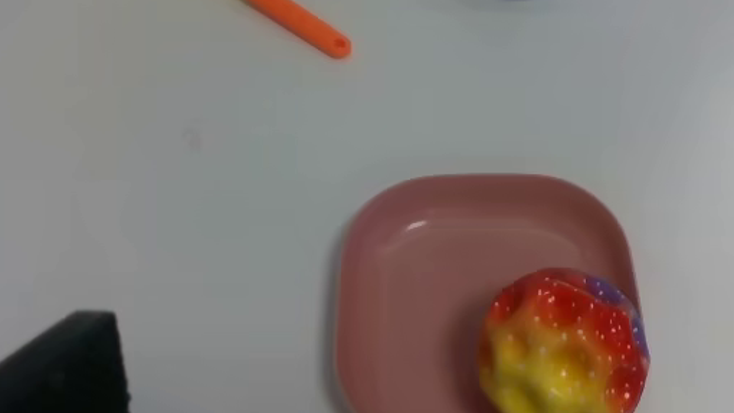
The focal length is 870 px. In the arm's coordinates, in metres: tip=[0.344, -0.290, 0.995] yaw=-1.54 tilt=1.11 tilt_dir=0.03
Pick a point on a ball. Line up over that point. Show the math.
Ball: at (563, 356)
Where the gripper would land: below the picture
Error right in the picture ≈ 0.053 m
Error up in the picture ≈ 0.098 m
Picture right, in the arm's axes = (cos(yaw), sin(yaw)) = (cos(-1.54), sin(-1.54)) = (0.031, -1.000)
Picture up, in the arm's axes = (-sin(yaw), cos(yaw)) = (1.000, 0.031)
Move = error right × picture right + error up × picture up = 0.053 × (0.031, -1.000) + 0.098 × (1.000, 0.031) = (0.100, -0.050) m
New position = tip + move = (0.344, -0.290) + (0.100, -0.050) = (0.444, -0.340) m
Length of the move = √(0.100² + (-0.050)²) = 0.112 m
Lined up already (within 0.02 m)? 0.112 ≥ 0.02, so no
